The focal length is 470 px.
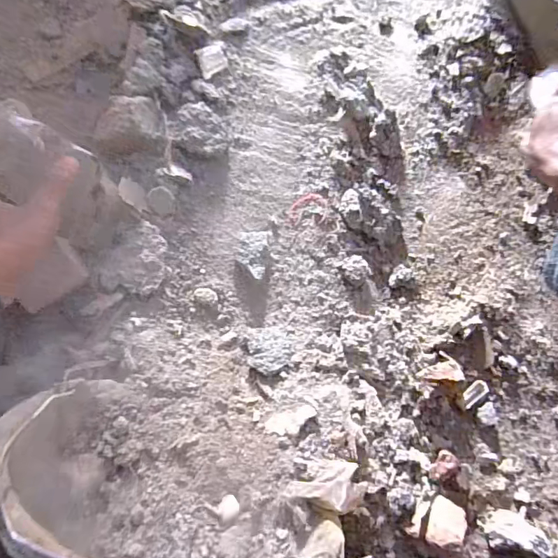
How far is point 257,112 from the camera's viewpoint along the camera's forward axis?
0.545 metres

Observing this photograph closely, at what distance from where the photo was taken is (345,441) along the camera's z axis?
40.2 centimetres

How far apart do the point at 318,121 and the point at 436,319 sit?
254mm

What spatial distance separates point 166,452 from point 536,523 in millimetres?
337

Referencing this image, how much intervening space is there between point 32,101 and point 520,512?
2.158ft

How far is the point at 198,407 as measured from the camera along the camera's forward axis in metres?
0.413

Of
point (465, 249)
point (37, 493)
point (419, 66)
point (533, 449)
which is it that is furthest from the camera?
point (419, 66)

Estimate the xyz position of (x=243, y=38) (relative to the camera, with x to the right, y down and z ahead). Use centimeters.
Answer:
(-4.3, -29.3, 57.6)

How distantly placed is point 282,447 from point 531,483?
244mm

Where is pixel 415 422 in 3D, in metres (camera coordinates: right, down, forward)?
(0.129, 0.136, 0.448)

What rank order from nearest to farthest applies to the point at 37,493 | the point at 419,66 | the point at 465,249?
the point at 37,493 < the point at 465,249 < the point at 419,66

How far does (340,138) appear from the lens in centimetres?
52.0

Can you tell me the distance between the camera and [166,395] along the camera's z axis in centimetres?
41.4

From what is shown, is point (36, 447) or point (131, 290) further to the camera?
point (131, 290)

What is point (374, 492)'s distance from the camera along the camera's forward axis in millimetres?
401

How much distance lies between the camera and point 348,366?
0.442 meters

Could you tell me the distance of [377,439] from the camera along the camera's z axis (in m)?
0.427

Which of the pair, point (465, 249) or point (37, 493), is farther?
point (465, 249)

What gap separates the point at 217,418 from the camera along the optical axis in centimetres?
40.9

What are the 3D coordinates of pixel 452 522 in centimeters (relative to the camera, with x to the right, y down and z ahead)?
(14.8, 20.8, 40.4)

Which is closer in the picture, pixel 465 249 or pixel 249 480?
pixel 249 480

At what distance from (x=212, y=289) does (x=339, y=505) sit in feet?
0.771

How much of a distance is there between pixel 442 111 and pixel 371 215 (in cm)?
15.9
